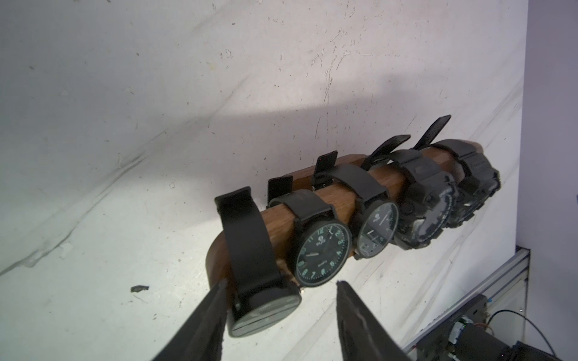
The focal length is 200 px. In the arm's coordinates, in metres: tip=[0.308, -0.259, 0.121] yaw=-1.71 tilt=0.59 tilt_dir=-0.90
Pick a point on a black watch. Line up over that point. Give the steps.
Black watch: pixel (268, 296)
Going straight down, the gripper lands at: (284, 292)
Offset right in the picture ~ -0.011 m
Offset up in the picture ~ 0.004 m
Picture right, in the arm's axes = (cos(yaw), sin(yaw)) = (cos(-1.71), sin(-1.71)) = (-0.139, -0.990)
Picture up, in the arm's axes = (-sin(yaw), cos(yaw)) = (0.990, -0.139)
Move = offset right * picture right + offset up * picture up = -0.011 * (-0.139, -0.990) + 0.004 * (0.990, -0.139) = (0.005, 0.010) m
Goal = tip + move = (0.308, -0.259) + (0.005, 0.010) = (0.313, -0.249) m
Length of the move = sqrt(0.005**2 + 0.010**2) = 0.011 m
Lined up to begin with (within 0.02 m)? 0.011 < 0.02, so yes
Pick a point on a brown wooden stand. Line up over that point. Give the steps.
Brown wooden stand: pixel (336, 194)
Going straight down, the gripper lands at: (284, 292)
Offset right in the picture ~ 0.041 m
Offset up in the picture ~ 0.039 m
Picture right, in the arm's axes = (cos(yaw), sin(yaw)) = (cos(-1.71), sin(-1.71)) = (-0.139, -0.990)
Picture up, in the arm's axes = (-sin(yaw), cos(yaw)) = (0.990, -0.139)
Move = offset right * picture right + offset up * picture up = 0.041 * (-0.139, -0.990) + 0.039 * (0.990, -0.139) = (0.033, -0.046) m
Goal = tip + move = (0.308, -0.259) + (0.033, -0.046) = (0.341, -0.305) m
Length of the move = sqrt(0.033**2 + (-0.046)**2) = 0.057 m
Lined up to begin with (within 0.02 m)? 0.057 >= 0.02, so no
